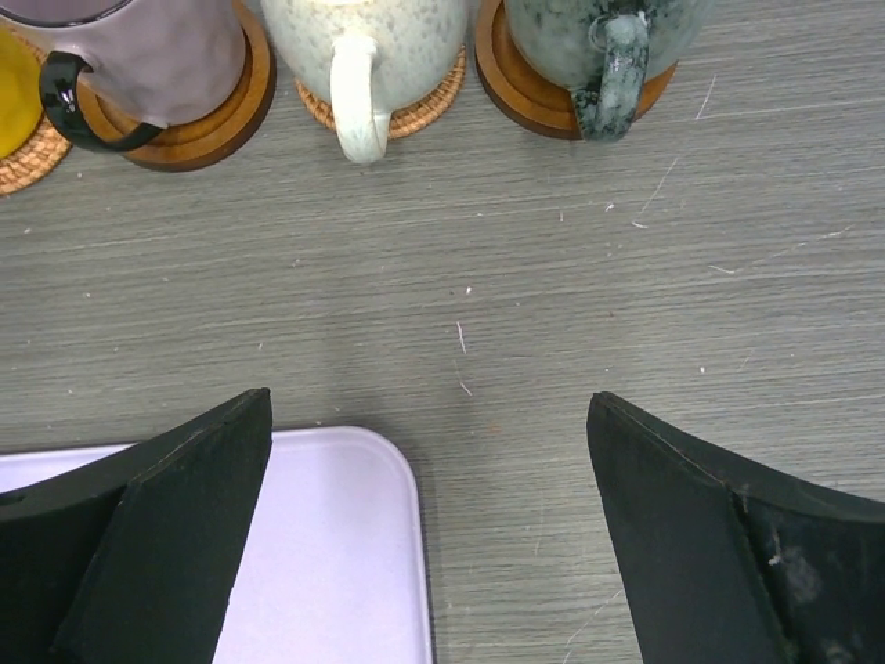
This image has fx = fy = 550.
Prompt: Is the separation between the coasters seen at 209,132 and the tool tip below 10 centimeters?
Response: nope

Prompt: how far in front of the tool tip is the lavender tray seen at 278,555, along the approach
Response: ~0.7 centimeters

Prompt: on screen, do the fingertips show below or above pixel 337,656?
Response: above

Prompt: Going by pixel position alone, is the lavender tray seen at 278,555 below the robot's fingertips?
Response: yep

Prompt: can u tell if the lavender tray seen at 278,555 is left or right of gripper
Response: left

